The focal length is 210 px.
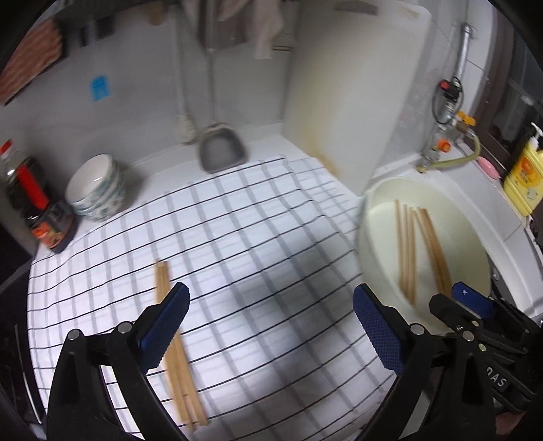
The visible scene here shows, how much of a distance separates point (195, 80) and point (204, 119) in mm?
93

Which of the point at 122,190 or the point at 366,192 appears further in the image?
the point at 366,192

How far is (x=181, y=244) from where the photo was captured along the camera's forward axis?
30.3cm

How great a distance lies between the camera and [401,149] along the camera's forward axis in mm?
394

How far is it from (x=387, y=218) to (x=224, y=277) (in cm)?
29.1

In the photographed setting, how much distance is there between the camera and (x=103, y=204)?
0.268 m

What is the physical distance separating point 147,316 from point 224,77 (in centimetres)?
42.8

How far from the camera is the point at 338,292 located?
273 mm

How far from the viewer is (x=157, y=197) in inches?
12.99

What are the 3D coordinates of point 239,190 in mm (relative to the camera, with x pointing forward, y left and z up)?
(369, 57, 65)

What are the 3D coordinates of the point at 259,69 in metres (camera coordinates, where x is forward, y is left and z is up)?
(0.350, 0.025, 0.335)

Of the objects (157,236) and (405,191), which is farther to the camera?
(405,191)

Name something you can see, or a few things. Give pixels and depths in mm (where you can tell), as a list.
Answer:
- dark bottle (24, 190)
- cream basin (465, 237)
- black-checked white cloth (258, 237): 320 mm
- leaning white board (353, 102): 303 mm
- yellow detergent bottle (524, 180)
- metal scoop (222, 149): 366 mm

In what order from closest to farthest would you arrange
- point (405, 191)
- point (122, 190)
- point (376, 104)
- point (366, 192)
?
point (376, 104), point (122, 190), point (405, 191), point (366, 192)

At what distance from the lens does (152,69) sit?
24.4cm

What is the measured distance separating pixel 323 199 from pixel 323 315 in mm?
214

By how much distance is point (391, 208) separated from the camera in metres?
0.348

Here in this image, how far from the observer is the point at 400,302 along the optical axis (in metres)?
0.194
